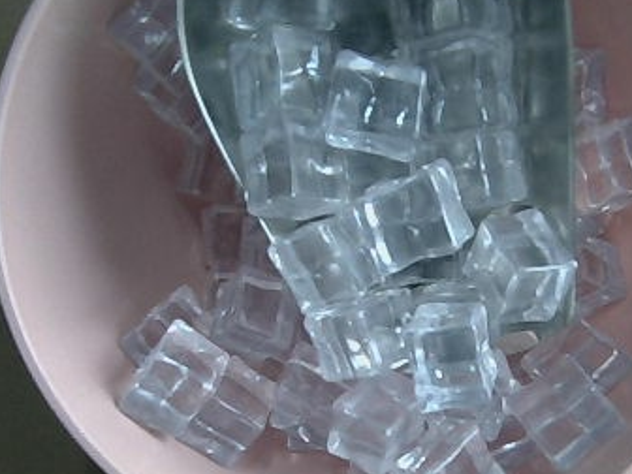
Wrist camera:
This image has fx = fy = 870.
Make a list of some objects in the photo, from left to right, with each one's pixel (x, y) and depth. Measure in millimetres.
- clear ice cube: [177, 377]; 257 mm
- clear ice cube: [181, 303]; 277 mm
- clear ice cube: [254, 315]; 266 mm
- clear ice cube: [279, 72]; 232 mm
- clear ice cube: [290, 172]; 235 mm
- clear ice cube: [324, 262]; 237 mm
- clear ice cube: [360, 337]; 240 mm
- clear ice cube: [375, 106]; 230 mm
- clear ice cube: [403, 222]; 231 mm
- clear ice cube: [454, 365]; 236 mm
- clear ice cube: [469, 79]; 236 mm
- clear ice cube: [520, 256]; 235 mm
- clear ice cube: [565, 412]; 251 mm

